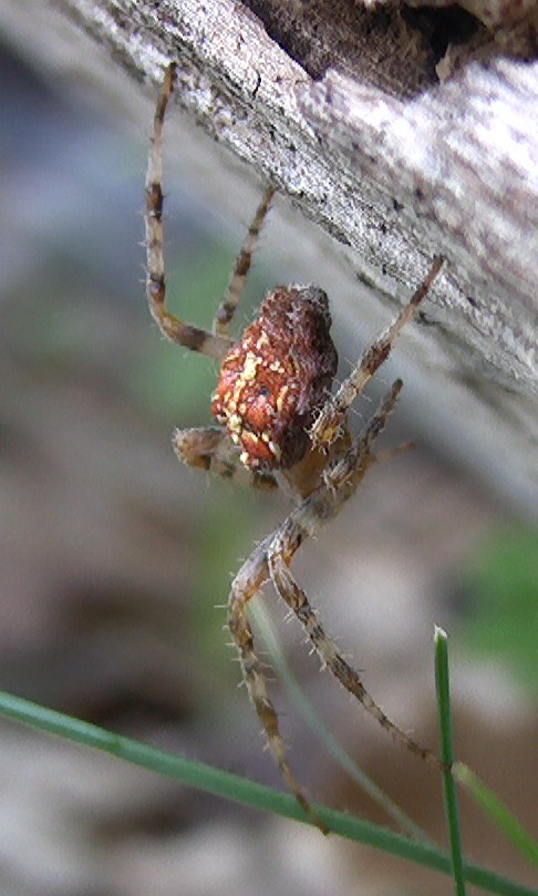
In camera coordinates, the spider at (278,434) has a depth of seven centimetres.
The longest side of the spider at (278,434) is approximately three centimetres.
